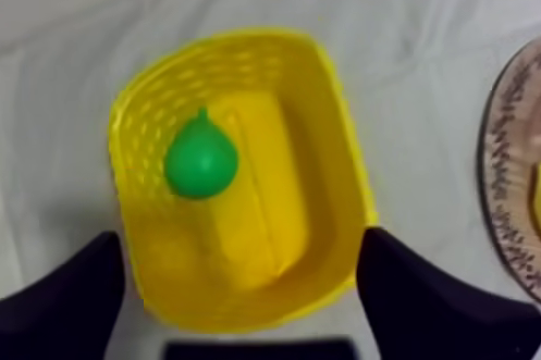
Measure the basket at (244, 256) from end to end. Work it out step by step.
Real span ≈ 19.3 cm
Endpoints: (120, 211), (360, 152)
Span in the image = √((360 − 120)² + (211 − 152)²) = 247 px
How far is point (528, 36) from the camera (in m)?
0.388
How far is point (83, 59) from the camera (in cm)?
50.1
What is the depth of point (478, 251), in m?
0.368
